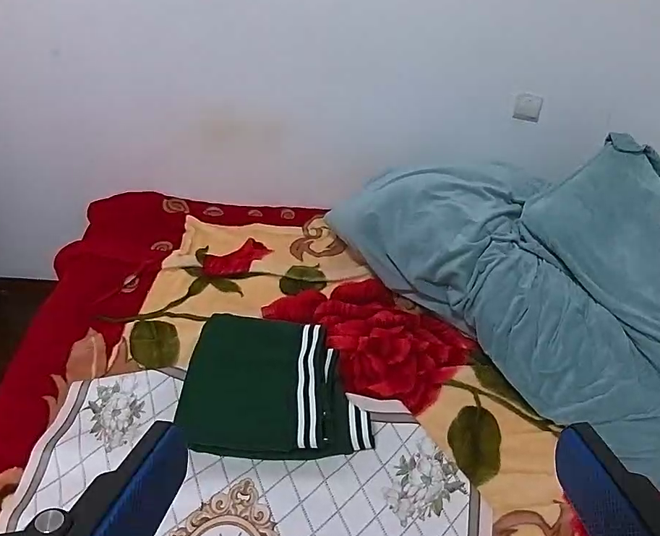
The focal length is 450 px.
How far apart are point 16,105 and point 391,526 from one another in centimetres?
165.9

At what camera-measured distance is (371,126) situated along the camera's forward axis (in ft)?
4.097

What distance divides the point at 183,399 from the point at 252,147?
2.540 feet

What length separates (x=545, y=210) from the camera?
37.95 inches

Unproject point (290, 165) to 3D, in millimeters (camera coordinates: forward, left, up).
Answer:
(1342, 124, 313)

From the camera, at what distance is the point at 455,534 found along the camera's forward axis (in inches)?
26.89

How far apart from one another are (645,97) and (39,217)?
217.5 centimetres

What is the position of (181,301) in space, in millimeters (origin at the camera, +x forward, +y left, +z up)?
(1101, 381, -82)

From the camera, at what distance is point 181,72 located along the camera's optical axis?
1163 millimetres

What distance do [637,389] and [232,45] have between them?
1330 mm

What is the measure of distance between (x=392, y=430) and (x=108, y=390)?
2.034 feet

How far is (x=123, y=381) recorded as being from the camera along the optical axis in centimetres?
89.5

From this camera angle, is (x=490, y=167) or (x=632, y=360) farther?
(x=490, y=167)

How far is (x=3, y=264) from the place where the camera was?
5.315 feet

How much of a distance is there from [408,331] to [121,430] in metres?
0.702

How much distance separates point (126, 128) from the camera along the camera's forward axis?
1270 mm

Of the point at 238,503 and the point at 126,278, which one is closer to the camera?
the point at 238,503

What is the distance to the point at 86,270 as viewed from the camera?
1.133m

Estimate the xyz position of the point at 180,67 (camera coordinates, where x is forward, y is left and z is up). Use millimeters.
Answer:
(1154, 441, 582)

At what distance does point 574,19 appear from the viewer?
0.968 m
